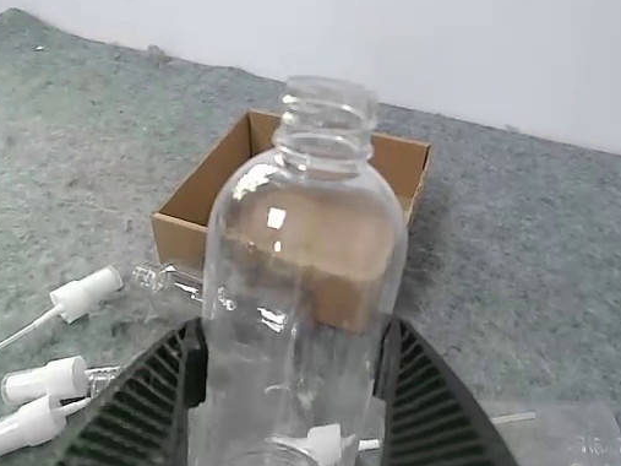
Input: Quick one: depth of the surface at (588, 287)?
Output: 407 mm.
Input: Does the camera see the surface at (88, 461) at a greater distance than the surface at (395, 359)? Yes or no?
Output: No.
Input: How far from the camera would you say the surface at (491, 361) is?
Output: 359 mm.
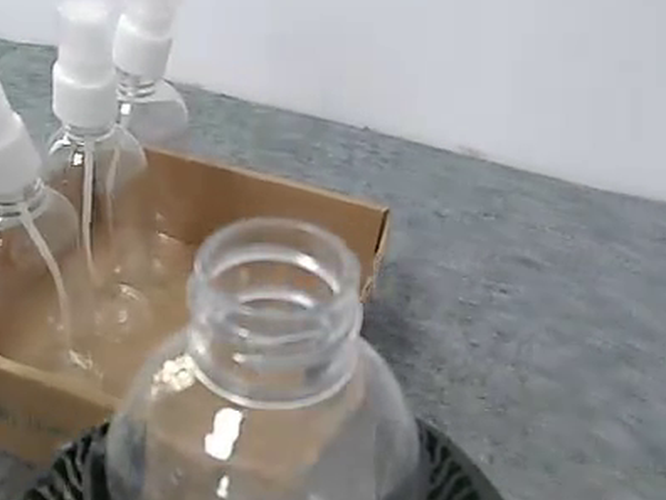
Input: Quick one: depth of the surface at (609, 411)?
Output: 318 mm.
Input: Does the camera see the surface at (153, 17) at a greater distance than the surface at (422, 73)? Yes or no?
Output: No.
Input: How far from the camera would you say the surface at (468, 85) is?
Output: 444 mm.
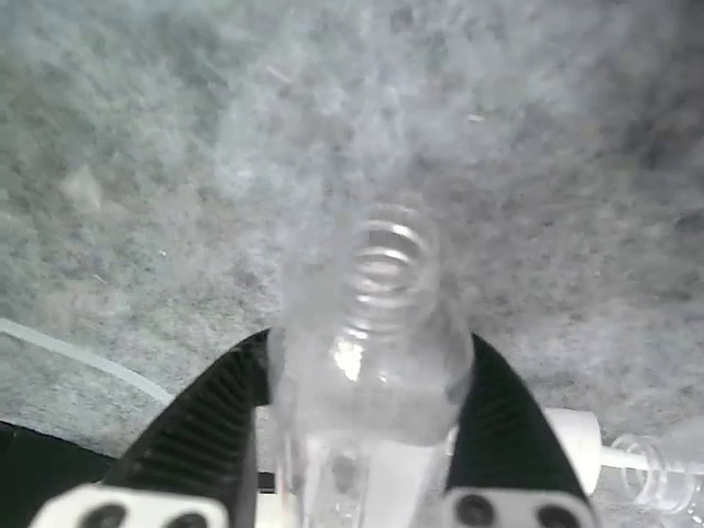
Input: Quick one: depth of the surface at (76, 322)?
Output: 146 mm.
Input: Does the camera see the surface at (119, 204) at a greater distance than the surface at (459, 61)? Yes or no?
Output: Yes.
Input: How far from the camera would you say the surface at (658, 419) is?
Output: 160 mm.
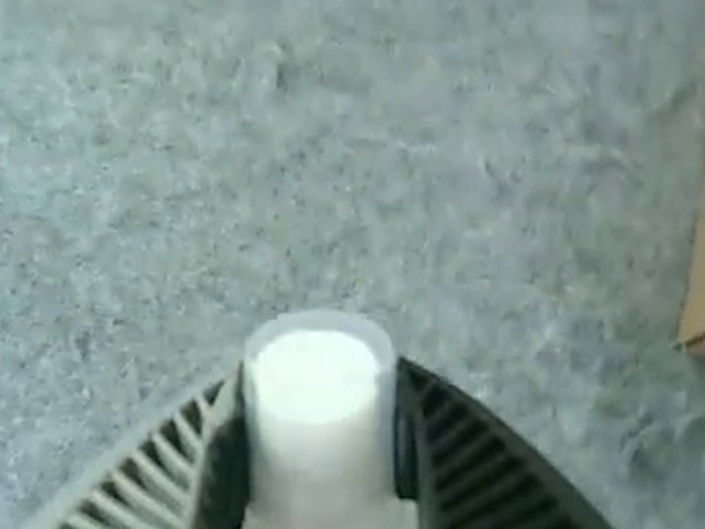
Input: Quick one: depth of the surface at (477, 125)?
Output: 306 mm.
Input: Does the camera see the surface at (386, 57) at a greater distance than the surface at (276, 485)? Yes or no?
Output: Yes.
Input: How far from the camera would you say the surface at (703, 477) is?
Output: 277 mm.
